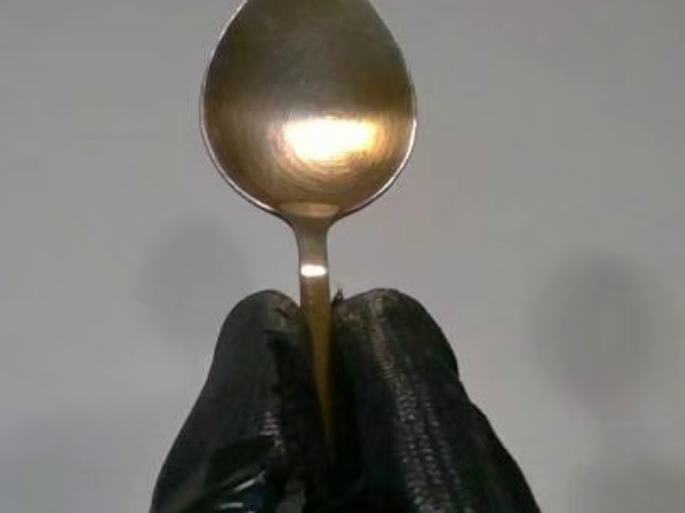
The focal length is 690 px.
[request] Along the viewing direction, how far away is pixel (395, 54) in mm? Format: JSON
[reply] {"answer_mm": 130}
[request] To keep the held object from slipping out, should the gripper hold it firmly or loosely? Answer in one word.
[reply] Firmly
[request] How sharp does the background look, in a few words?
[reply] Plain and blurry
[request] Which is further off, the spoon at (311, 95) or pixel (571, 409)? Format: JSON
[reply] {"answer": "pixel (571, 409)"}
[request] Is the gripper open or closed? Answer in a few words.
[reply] Closed on an object
